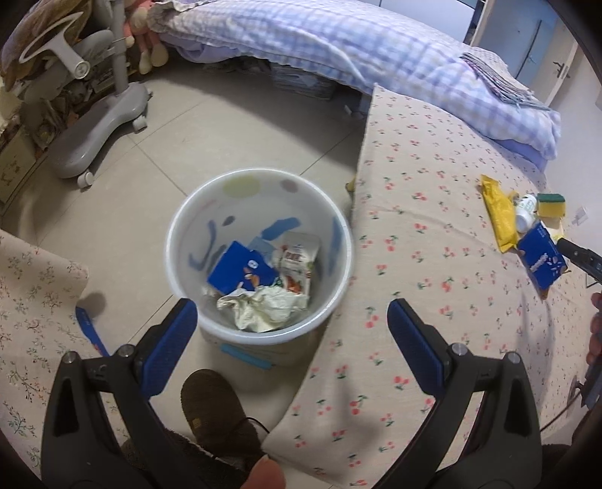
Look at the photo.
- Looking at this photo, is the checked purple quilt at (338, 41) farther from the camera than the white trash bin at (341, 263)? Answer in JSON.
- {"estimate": true}
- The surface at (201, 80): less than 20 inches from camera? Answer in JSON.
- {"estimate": false}
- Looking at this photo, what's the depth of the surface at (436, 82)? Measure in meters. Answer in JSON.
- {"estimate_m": 0.347}
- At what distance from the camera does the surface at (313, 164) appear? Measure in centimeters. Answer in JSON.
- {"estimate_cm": 67.0}
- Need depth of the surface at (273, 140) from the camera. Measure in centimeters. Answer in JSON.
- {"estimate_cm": 70.6}
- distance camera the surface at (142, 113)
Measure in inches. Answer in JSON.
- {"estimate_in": 30.5}
